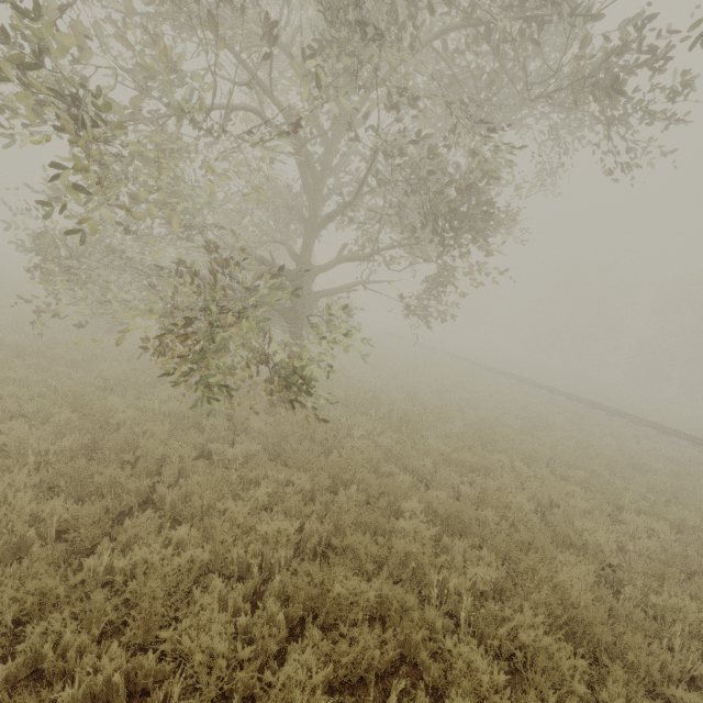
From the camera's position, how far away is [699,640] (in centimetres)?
504

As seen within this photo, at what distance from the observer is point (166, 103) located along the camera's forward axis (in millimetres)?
4484

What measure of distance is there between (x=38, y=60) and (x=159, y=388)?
23.4ft

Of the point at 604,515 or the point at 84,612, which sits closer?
the point at 84,612

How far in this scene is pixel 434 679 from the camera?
3.68 metres

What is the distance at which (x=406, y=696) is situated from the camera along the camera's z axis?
138 inches

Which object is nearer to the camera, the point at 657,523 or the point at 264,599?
the point at 264,599

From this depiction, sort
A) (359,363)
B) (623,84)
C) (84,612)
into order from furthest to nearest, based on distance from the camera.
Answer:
(359,363) → (623,84) → (84,612)

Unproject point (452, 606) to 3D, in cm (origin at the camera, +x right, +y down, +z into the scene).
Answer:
(125, 318, 437)

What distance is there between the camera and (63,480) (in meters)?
4.86

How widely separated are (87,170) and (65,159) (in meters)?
1.10

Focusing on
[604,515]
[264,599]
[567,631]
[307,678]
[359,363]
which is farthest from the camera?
[359,363]

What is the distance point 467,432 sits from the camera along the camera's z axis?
1067cm

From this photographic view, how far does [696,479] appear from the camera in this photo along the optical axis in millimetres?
12141

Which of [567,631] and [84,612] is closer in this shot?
[84,612]

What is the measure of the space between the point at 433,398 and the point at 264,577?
10795 millimetres

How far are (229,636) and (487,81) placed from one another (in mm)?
11250

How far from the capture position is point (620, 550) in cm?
685

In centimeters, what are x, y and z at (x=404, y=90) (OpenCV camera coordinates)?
(81, -394, 531)

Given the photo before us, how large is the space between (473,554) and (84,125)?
7.43 meters

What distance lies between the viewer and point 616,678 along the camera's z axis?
12.0ft
